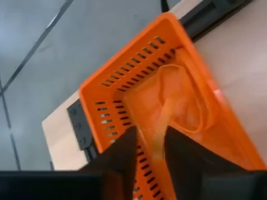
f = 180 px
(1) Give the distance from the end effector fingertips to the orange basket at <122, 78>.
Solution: 89mm
